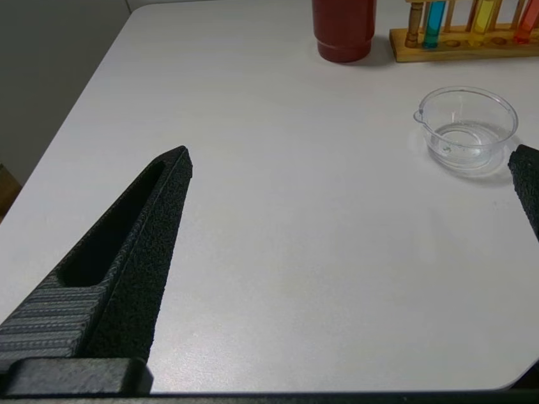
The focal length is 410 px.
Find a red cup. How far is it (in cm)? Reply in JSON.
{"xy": [352, 34], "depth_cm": 49.2}
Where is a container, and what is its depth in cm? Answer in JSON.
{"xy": [465, 115], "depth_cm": 43.0}
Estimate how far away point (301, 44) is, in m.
0.547
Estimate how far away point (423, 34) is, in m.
0.524
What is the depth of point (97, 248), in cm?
8.2
